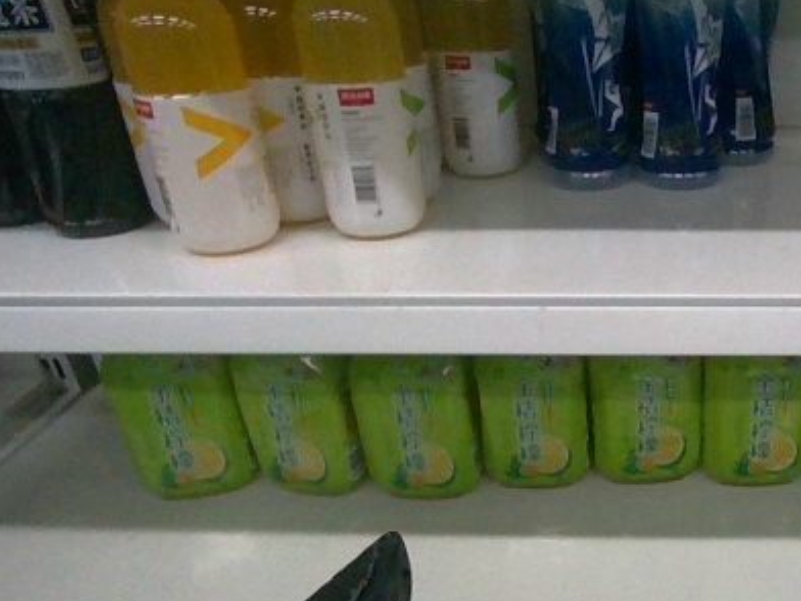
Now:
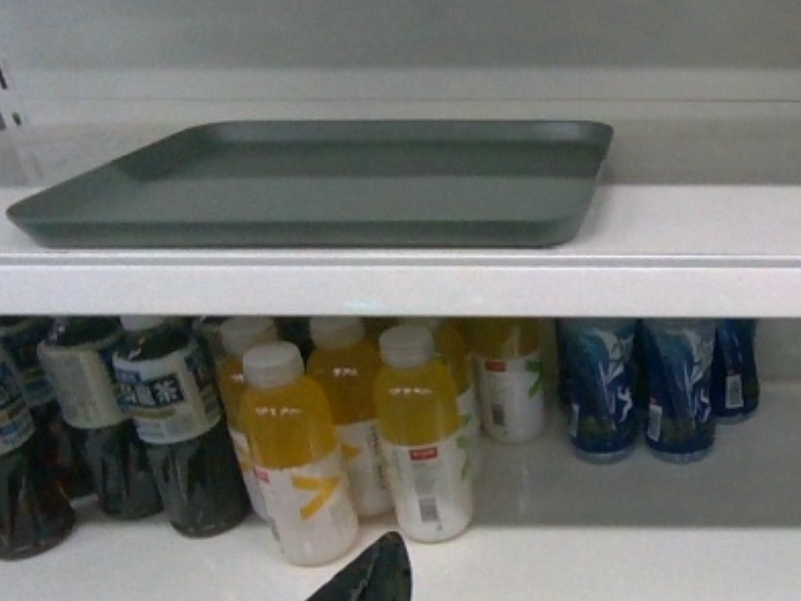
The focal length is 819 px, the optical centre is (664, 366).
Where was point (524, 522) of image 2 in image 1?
[488, 226]
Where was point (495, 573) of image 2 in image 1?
[448, 261]
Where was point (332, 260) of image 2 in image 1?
out of view
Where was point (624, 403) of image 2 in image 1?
[613, 107]
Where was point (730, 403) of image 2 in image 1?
[740, 134]
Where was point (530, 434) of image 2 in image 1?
[500, 165]
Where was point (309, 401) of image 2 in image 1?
[208, 18]
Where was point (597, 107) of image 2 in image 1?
out of view
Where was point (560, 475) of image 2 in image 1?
[536, 196]
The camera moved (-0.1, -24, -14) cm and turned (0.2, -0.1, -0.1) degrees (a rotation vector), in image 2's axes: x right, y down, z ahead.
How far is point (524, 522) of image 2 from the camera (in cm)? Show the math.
In image 1: (488, 226)
Lens distortion: small
Corrected for the turn = (488, 226) rotated by (-0.2, 0.1, 0.1) degrees = (490, 229)
Disparity in y = 229 − 522 = -293 px
Pixels from centre = 229 − 366 = -137 px
Depth = (focal length × move down − pixels from centre × move ahead) ÷ disparity = (819 × (-24) − (-137) × (-14)) ÷ (-293) = (-19656 − 1918) ÷ (-293) = -21574 ÷ (-293) = 73.6 cm
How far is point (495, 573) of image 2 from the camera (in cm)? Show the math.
In image 1: (448, 261)
Lens distortion: small
Corrected for the turn = (448, 261) rotated by (-0.2, 0.1, 0.1) degrees = (450, 264)
Disparity in y = 264 − 573 = -309 px
Pixels from centre = 264 − 366 = -102 px
Depth = (focal length × move down − pixels from centre × move ahead) ÷ disparity = (819 × (-24) − (-102) × (-14)) ÷ (-309) = (-19656 − 1428) ÷ (-309) = -21084 ÷ (-309) = 68.2 cm
